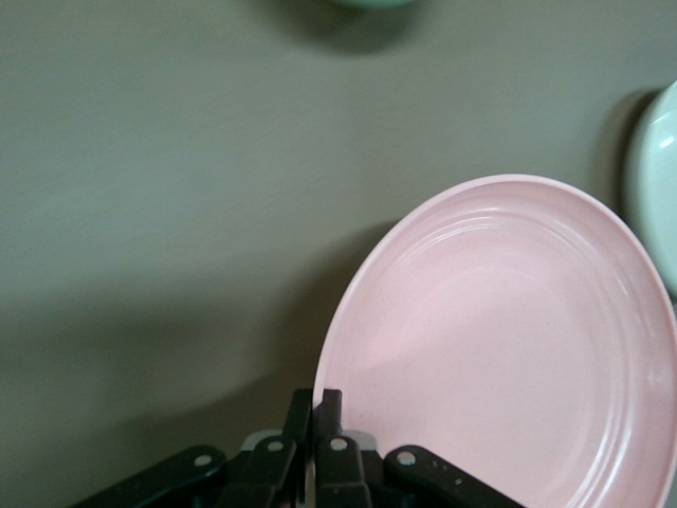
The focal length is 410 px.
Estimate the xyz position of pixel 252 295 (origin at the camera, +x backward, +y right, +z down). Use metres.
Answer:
(-0.204, -0.045, 0.018)

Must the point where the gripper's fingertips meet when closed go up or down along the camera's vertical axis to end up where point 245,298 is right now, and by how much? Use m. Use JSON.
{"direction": "up", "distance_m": 0.042}

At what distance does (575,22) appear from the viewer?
305 mm

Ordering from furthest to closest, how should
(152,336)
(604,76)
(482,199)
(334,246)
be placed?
(604,76), (334,246), (152,336), (482,199)

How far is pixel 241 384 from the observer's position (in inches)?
7.96

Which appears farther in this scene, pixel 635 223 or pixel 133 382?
pixel 635 223

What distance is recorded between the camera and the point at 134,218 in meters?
0.18

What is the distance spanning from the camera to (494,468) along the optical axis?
184 millimetres

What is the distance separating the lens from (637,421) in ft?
0.64

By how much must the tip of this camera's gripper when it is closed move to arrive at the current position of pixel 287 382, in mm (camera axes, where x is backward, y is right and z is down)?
(-48, -18, 2)

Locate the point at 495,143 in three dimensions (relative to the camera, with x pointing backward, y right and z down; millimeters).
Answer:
(-272, 103, -77)

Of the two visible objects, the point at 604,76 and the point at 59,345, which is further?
the point at 604,76

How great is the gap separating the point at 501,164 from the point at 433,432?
7.24 inches

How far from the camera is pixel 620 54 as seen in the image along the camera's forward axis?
1.078 feet

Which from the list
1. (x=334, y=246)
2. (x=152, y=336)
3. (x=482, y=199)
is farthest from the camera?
(x=334, y=246)

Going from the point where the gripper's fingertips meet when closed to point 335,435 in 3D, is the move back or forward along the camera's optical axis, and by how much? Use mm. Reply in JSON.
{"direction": "back", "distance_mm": 41}

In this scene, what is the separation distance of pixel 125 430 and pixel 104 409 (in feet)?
0.04

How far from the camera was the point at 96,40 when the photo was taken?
0.17 meters

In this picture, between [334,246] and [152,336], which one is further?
[334,246]

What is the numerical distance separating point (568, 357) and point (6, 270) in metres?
0.25

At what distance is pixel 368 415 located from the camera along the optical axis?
0.16 metres

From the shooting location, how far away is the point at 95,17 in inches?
6.85

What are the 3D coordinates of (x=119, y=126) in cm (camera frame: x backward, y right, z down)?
(-17.8, -9.8, -5.8)

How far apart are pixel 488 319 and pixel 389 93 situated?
0.456 ft

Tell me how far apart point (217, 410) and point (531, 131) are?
26.8 centimetres

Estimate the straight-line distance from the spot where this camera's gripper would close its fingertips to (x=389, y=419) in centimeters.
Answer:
3.0

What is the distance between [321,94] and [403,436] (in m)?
0.17
